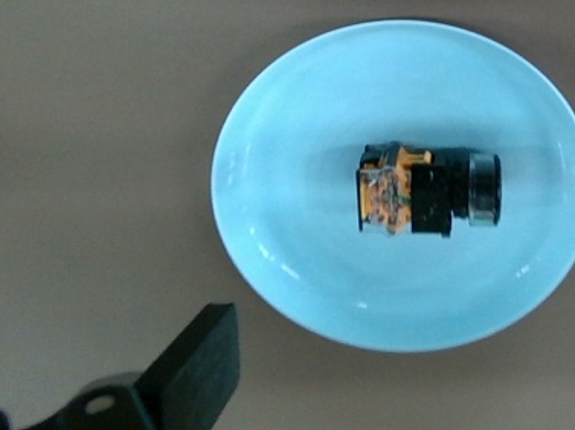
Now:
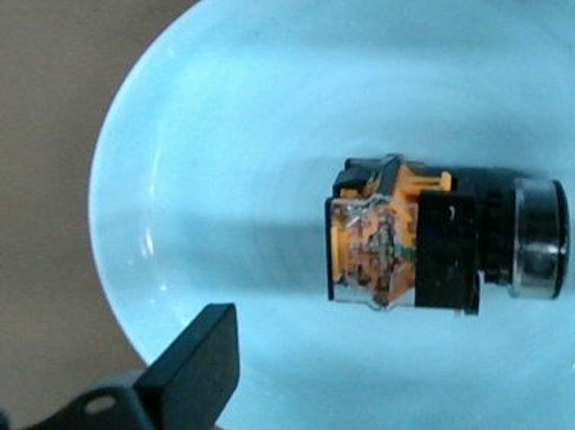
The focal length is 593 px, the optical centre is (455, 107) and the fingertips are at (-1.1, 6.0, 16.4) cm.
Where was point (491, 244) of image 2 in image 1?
[455, 193]
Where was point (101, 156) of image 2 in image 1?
[216, 159]
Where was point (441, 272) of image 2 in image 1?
[426, 211]
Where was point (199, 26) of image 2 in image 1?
[273, 72]
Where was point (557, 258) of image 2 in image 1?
[495, 200]
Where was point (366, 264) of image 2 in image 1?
[381, 208]
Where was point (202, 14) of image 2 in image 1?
[275, 67]
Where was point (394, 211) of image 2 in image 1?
[396, 175]
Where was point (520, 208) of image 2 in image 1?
[472, 172]
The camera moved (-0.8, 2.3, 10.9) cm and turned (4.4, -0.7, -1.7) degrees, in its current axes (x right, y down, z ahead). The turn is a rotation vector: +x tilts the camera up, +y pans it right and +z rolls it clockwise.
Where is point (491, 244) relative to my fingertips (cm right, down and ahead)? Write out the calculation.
Same point in image 1: (455, 193)
Lens distortion: small
With the camera's turn undone = (455, 193) rotated by (-4.4, 0.7, 1.7) degrees = (459, 240)
Disparity in x = 459 - 491 = -32 px
Pixels from centre = 459 - 455 = 4 px
Depth = (focal length · move right - pixels from centre · move ahead) / disparity = (593 · (-0.8) - 4 · 10.9) / (-32) = (-474.4 - 43.6) / (-32) = -518 / (-32) = 16.2 cm
Right of the camera = (x - centre x) · depth / focal length = (491 - 455) · 16.2 / 593 = 1.0 cm
Down from the camera = (y - centre y) · depth / focal length = (244 - 107) · 16.2 / 593 = 3.7 cm
From the fingertips = (right, down, depth) - fingertips = (1.0, 3.7, 16.2) - (-1.1, 6.0, 16.4) = (2.1, -2.3, -0.2) cm
Between the fingers? no
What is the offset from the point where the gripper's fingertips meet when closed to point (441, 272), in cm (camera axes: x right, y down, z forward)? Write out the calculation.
Same point in image 1: (426, 211)
Lens distortion: small, but there's too little parallax to triangulate reliably
Depth by eye ≈ 16.8 cm
Right of the camera = (x - centre x) · depth / focal length = (441 - 455) · 16.8 / 593 = -0.4 cm
Down from the camera = (y - centre y) · depth / focal length = (272 - 107) · 16.8 / 593 = 4.7 cm
From the fingertips = (right, down, depth) - fingertips = (-0.4, 4.7, 16.8) - (-1.1, 6.0, 16.4) = (0.7, -1.3, 0.4) cm
Between the fingers? maybe
